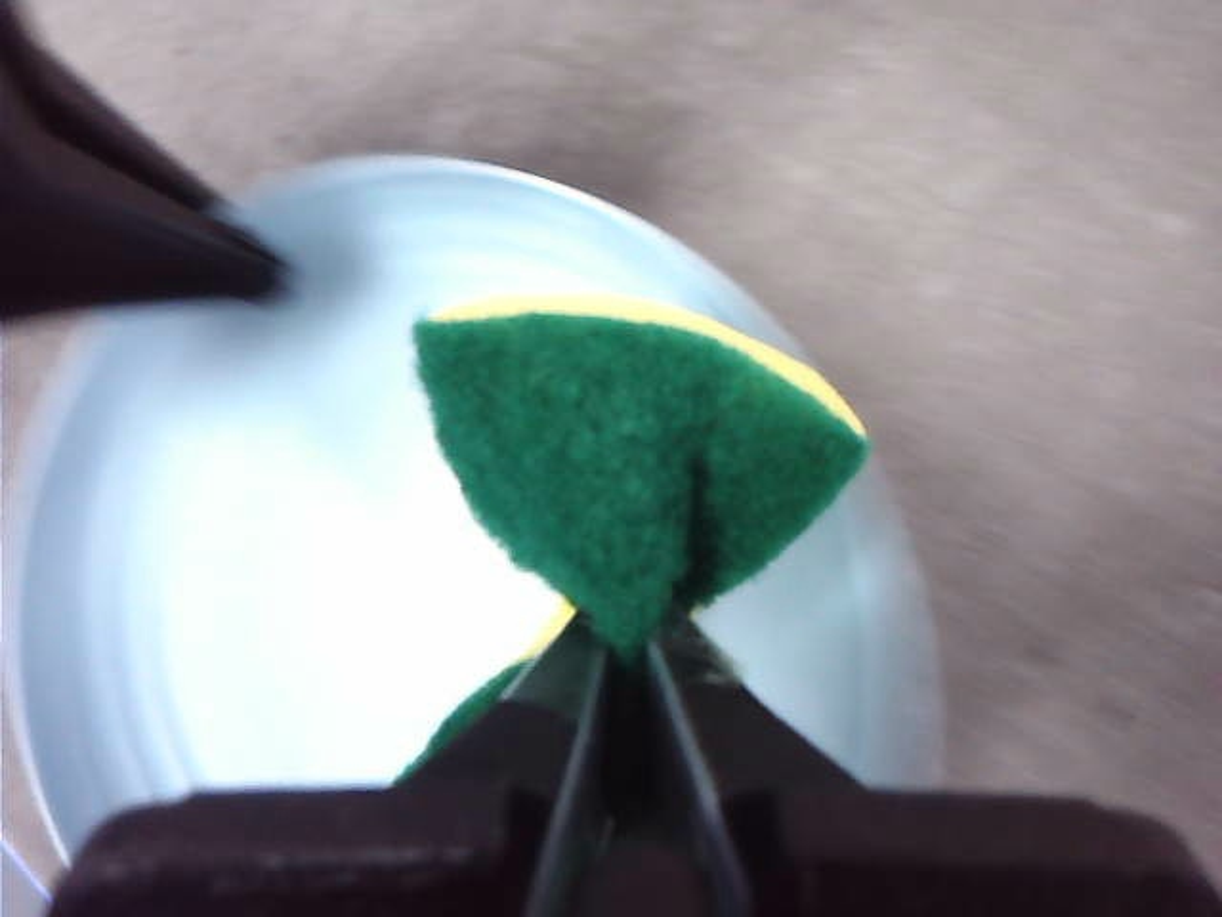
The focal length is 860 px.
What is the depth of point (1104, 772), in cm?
24.2
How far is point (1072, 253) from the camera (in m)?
0.294
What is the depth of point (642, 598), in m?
0.119
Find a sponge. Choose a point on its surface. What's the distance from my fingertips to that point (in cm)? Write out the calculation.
Where the fingertips would meet: pixel (625, 622), depth: about 13.4 cm
Sponge: pixel (638, 447), depth: about 12.5 cm
Ahead = object depth - fingertip depth = 12.5 - 13.4 = -0.9 cm
Right of the fingertips: about 0.2 cm
Down from the fingertips: about -2.7 cm
Total distance = sqrt(ahead^2 + right^2 + down^2) = sqrt((-0.9)^2 + 0.2^2 + (-2.7)^2) = 2.9 cm
